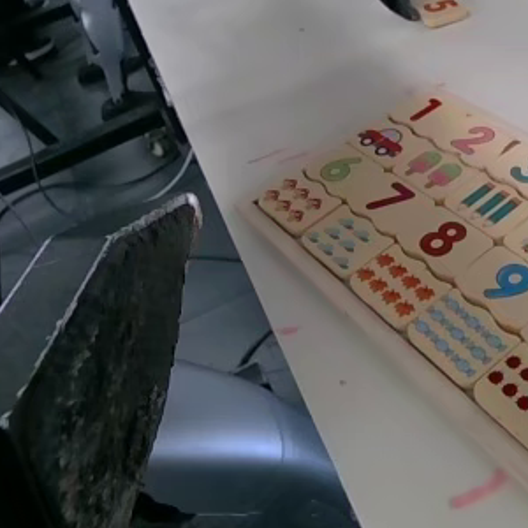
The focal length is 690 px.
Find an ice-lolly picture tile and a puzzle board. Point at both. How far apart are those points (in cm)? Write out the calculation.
Ice-lolly picture tile: at (456, 333), depth ~ 25.5 cm
Puzzle board: at (518, 280), depth ~ 26.7 cm
Difference across the image ~ 3.1 cm
Depth difference = 26.7 - 25.5 = 1.2 cm
Straight-line distance = sqrt(difference across the image**2 + depth difference**2) = sqrt(3.1**2 + 1.2**2) = 3.3 cm
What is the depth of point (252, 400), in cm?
48.1
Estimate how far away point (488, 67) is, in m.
0.391
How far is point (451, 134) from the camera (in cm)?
34.4
